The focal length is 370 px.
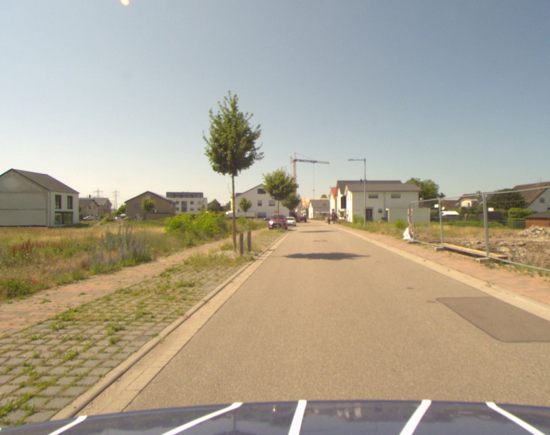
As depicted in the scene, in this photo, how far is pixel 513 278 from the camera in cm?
818

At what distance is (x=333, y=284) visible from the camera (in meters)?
8.55

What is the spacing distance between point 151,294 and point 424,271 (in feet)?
22.5

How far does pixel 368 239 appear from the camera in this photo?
21744 mm

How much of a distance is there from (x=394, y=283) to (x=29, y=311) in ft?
23.4

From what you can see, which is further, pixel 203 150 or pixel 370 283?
pixel 203 150

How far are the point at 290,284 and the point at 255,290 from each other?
1036 mm

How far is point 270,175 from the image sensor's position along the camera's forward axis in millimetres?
33512

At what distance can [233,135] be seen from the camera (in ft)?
44.0

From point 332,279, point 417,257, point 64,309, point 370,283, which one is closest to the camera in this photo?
point 64,309

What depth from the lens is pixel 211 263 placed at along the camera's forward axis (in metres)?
12.0

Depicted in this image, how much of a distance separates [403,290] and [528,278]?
3.12m

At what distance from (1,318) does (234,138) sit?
9011 mm

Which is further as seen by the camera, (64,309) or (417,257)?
(417,257)

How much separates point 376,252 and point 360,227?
64.7 ft

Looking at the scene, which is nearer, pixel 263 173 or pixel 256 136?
pixel 256 136

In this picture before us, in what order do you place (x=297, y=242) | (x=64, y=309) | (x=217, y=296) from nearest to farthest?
1. (x=64, y=309)
2. (x=217, y=296)
3. (x=297, y=242)

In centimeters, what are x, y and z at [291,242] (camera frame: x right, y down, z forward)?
(108, 147, 2216)

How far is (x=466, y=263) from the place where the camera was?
35.3 ft

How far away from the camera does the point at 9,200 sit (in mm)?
63706

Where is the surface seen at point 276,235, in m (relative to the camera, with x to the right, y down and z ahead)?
(0.23, 1.35, 28.42)

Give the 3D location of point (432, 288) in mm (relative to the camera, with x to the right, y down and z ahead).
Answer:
(3400, 1523, 7611)

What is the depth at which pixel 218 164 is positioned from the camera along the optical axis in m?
14.0
